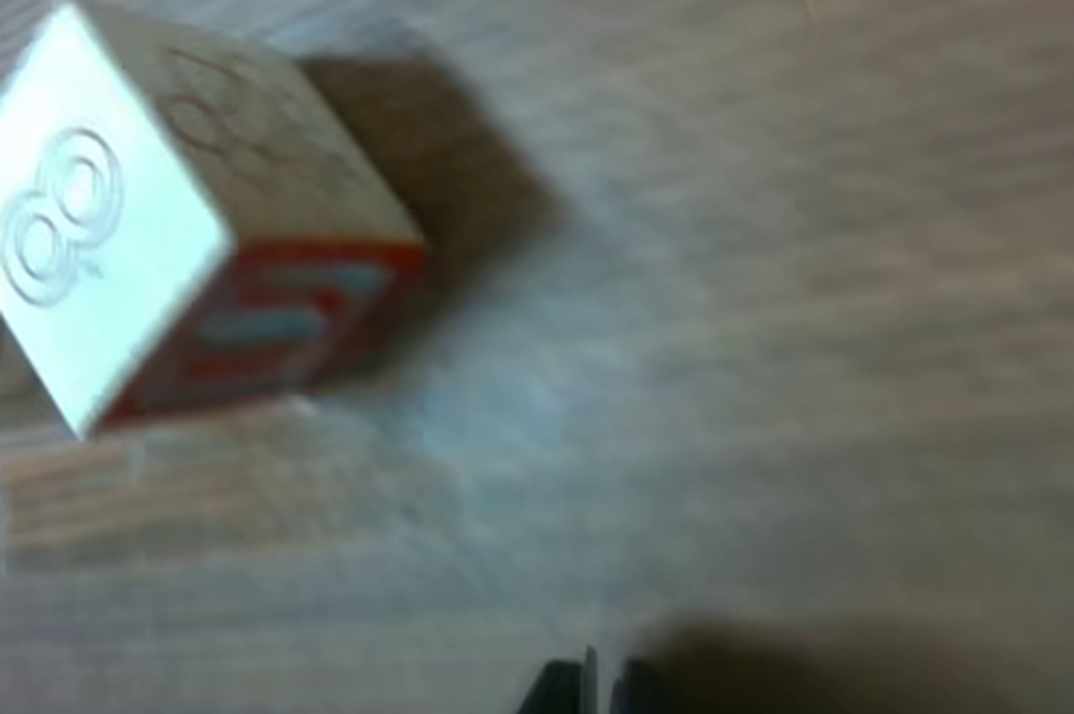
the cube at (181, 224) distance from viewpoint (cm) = 8.0
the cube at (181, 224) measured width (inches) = 1.5
